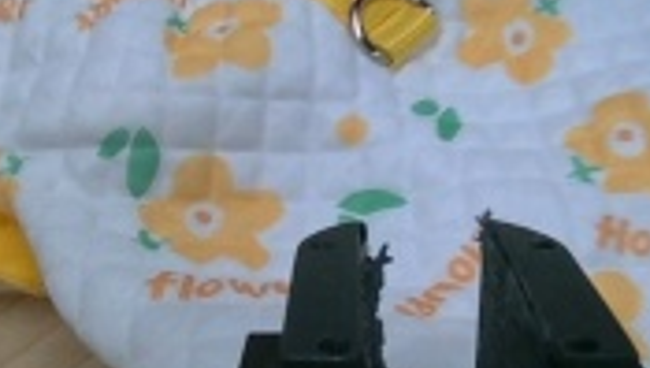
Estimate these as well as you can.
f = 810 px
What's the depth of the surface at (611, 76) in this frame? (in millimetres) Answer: 189 millimetres
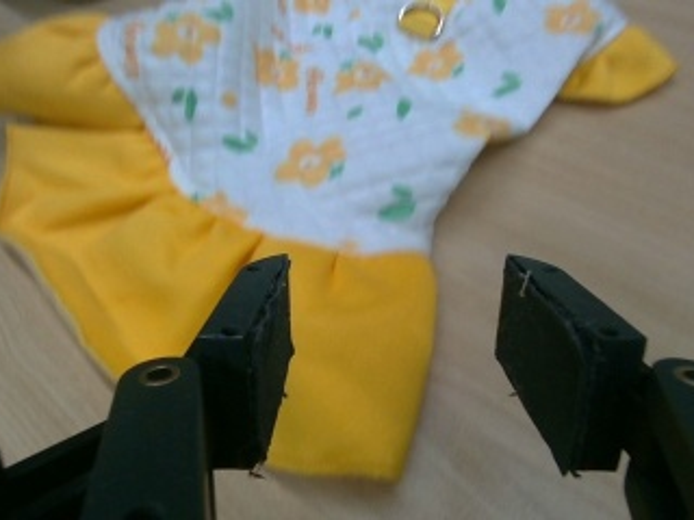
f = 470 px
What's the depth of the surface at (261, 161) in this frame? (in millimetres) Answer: 197 millimetres
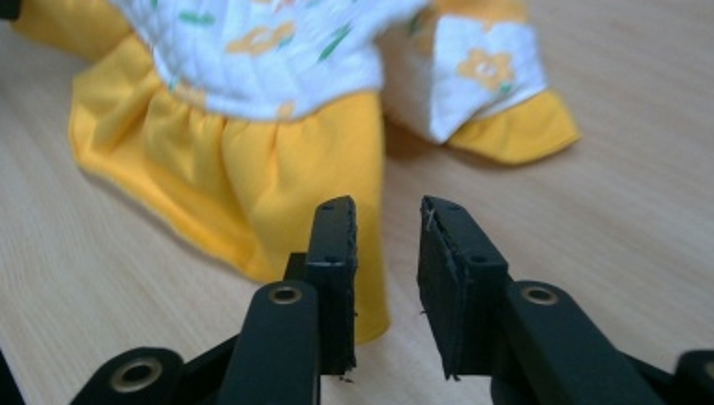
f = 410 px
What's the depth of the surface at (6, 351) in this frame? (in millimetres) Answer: 155 millimetres
